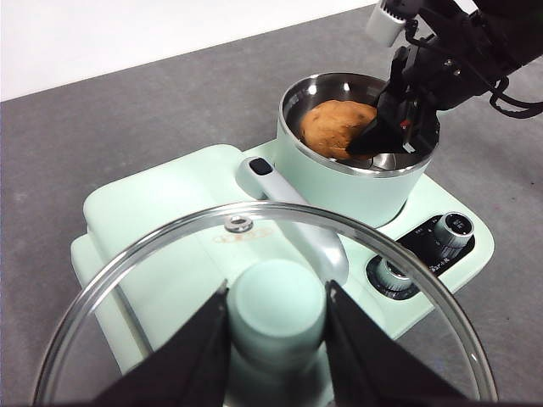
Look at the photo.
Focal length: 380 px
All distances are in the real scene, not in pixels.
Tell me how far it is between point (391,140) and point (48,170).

~40.7 cm

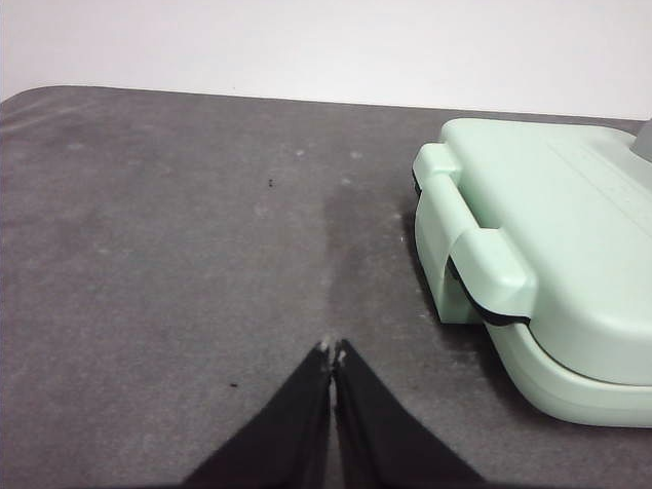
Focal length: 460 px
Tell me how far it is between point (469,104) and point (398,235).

~41.3 cm

